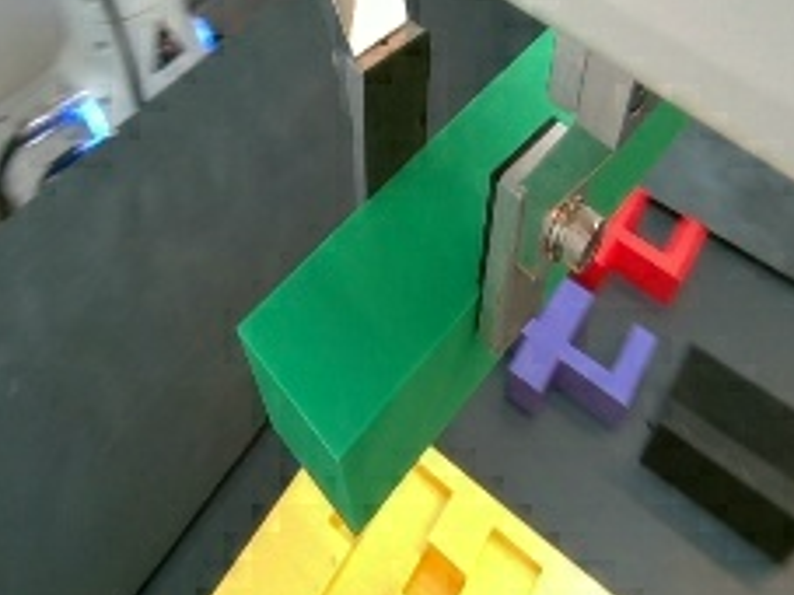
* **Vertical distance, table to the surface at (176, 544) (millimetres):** 0
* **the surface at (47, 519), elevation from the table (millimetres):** 64
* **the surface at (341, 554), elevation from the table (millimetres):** 53
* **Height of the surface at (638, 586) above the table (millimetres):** 0
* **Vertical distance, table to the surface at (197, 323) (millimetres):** 72
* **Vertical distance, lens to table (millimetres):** 411
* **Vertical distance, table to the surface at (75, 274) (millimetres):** 129
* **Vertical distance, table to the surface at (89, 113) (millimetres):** 64
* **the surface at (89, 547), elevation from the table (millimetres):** 41
